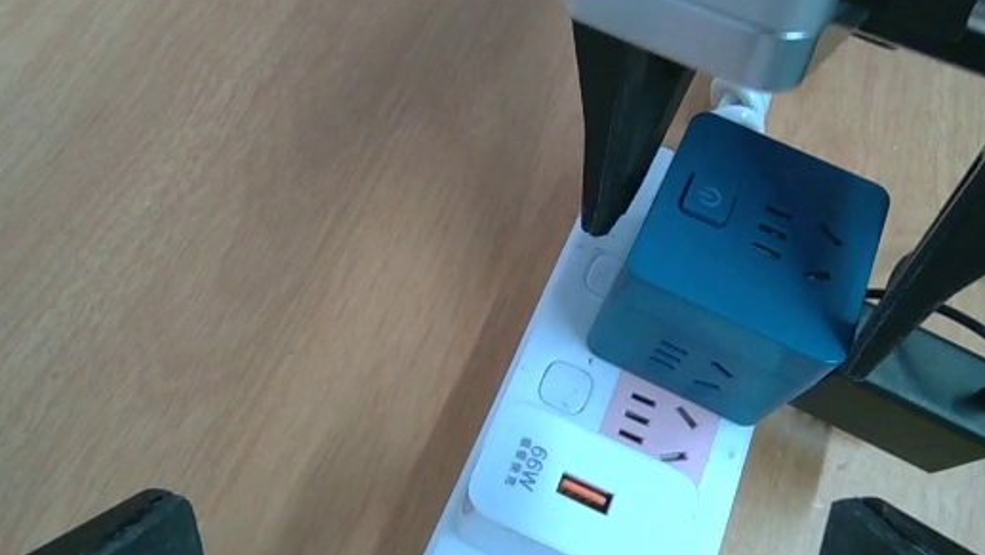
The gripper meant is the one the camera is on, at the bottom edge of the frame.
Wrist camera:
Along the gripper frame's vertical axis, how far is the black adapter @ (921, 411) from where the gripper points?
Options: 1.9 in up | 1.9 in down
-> 1.9 in down
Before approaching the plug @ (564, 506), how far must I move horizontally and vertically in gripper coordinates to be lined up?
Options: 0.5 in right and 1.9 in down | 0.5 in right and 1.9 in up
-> 0.5 in right and 1.9 in down
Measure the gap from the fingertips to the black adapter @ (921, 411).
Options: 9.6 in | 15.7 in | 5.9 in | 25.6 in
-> 5.9 in
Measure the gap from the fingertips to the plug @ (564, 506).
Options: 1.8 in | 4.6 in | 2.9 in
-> 2.9 in
